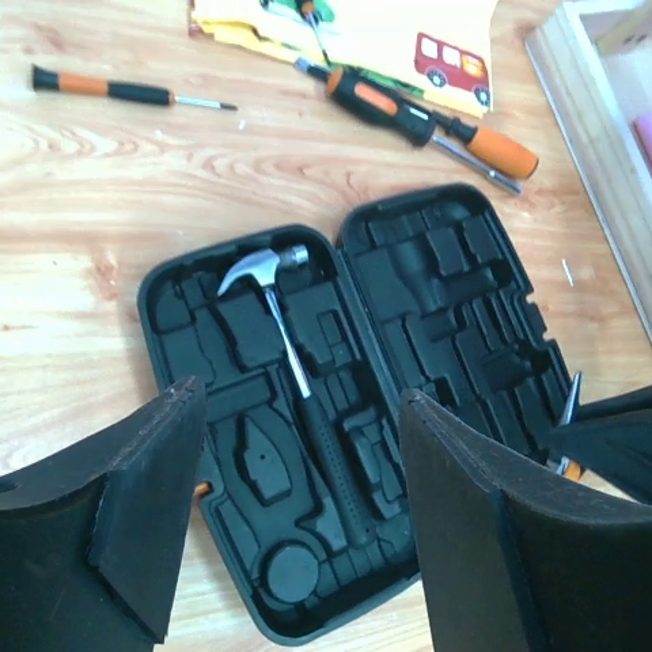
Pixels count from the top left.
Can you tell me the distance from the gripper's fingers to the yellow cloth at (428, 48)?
449 millimetres
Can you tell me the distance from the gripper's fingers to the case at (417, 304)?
278 millimetres
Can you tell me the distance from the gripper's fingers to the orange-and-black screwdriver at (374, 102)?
346 millimetres
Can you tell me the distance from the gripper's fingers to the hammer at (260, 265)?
225 millimetres
